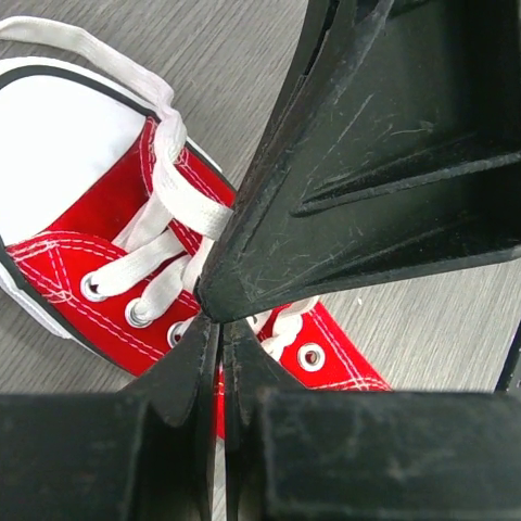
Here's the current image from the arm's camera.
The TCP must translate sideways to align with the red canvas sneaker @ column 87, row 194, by 0.042 meters to the left.
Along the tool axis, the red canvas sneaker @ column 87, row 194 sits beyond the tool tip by 0.032 meters.
